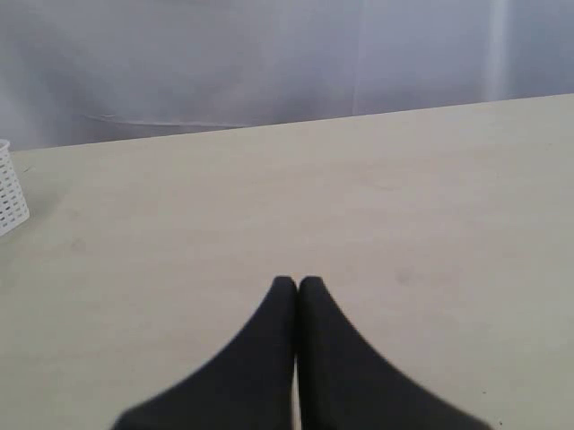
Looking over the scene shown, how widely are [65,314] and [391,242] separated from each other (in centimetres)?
29.4

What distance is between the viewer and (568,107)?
1.964 ft

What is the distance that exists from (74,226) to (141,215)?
7.4cm

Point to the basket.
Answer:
[10, 193]

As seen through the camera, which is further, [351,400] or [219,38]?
[219,38]

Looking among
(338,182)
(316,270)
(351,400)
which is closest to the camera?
(351,400)

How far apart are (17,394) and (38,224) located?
0.241m

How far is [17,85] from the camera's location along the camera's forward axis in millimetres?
787

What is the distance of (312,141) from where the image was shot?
60.8cm

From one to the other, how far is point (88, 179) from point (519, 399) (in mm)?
537

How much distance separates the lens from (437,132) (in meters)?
0.583

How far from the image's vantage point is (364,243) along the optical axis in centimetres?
41.3

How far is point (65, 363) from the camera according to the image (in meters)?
0.339

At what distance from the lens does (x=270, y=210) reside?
47.9cm

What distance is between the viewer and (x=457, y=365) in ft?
0.976

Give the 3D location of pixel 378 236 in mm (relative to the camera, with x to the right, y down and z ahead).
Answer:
(88, 38, 418)

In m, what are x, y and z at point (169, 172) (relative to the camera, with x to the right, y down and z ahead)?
(-0.152, -0.033, 0.582)

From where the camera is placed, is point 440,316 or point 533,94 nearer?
point 440,316
